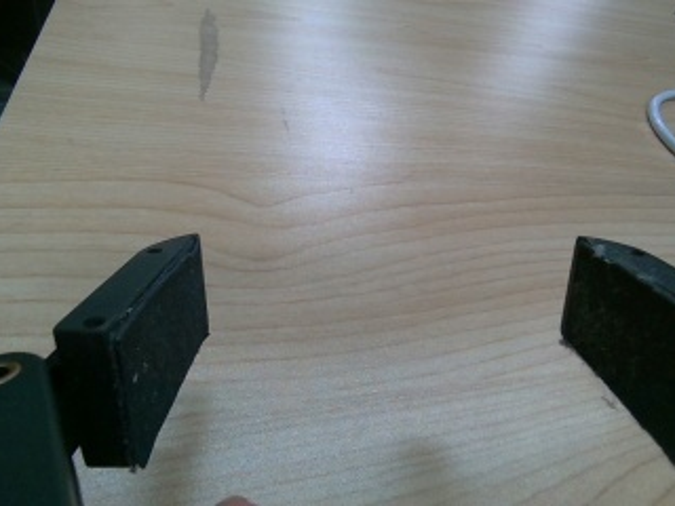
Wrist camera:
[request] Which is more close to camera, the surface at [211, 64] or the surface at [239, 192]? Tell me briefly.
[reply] That's the surface at [239, 192].
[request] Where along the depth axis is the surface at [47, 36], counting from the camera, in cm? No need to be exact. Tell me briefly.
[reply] Roughly 21cm from the viewpoint.
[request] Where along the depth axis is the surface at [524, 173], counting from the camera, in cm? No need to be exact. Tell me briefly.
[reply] Somewhere near 21cm.
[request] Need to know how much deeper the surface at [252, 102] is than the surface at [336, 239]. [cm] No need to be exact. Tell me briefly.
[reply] The gap is 4cm.
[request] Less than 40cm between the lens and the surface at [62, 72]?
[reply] Yes
